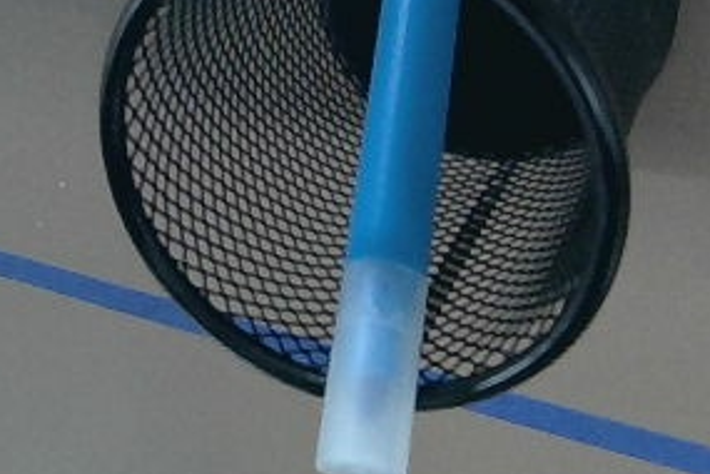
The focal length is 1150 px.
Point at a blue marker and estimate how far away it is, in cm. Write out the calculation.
Position in the image: (369, 392)
Edge pixels: (353, 212), (432, 222)
Size in pixels = sqrt((432 - 353)^2 + (222 - 212)^2) = 80 px
Real size: about 1.4 cm
Distance from the camera = focal length * real size / size in pixels = 1150 * 1.4 / 80 = 20.1 cm
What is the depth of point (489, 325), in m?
0.207
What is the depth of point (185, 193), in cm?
22.3
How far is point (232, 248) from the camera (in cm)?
22.8
